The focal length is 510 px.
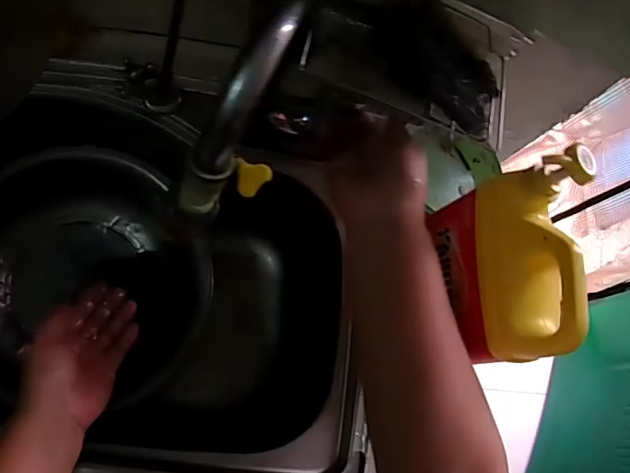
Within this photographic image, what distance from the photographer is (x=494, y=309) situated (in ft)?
1.198

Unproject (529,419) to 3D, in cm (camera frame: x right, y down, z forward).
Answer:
(71.7, 53.4, 143.2)

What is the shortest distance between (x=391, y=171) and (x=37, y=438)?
317 millimetres

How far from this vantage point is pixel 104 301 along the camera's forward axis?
0.416 m

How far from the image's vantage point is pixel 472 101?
1.252ft

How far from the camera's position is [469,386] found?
0.308 metres

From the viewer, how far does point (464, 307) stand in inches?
15.68

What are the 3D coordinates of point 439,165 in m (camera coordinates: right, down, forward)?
(0.152, -0.086, 0.591)

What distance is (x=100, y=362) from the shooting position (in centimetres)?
38.5

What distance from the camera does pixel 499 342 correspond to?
363 millimetres

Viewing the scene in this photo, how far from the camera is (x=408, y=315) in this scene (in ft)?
1.066

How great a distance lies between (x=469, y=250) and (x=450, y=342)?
4.19 inches

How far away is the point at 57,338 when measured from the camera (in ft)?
1.154

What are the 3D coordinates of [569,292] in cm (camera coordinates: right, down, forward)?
(18.6, 3.2, 32.7)
